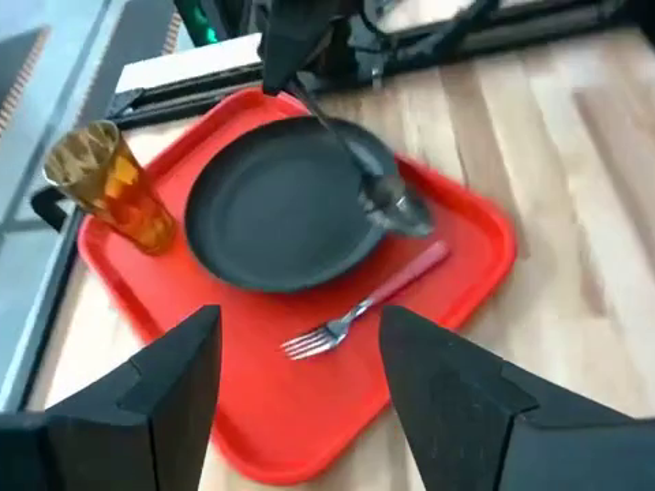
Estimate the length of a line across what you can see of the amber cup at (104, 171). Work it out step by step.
True size: about 16.5 cm
Edges: (62, 138), (175, 228)
Size in pixels = sqrt((175 - 62)^2 + (228 - 138)^2) = 144 px
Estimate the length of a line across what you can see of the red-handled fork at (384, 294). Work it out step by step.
True size: about 19.4 cm
Edges: (289, 358), (449, 251)
Size in pixels = sqrt((449 - 289)^2 + (358 - 251)^2) = 192 px
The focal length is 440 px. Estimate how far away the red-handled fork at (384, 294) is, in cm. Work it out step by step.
Distance = focal length * true size / size in pixels = 440 * 19.4 / 192 = 44.5 cm
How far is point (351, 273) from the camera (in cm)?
47.0
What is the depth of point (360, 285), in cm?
46.1
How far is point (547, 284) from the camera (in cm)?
40.8
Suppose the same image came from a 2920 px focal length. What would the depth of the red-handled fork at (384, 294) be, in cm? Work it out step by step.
Distance = focal length * true size / size in pixels = 2920 * 19.4 / 192 = 295.0 cm
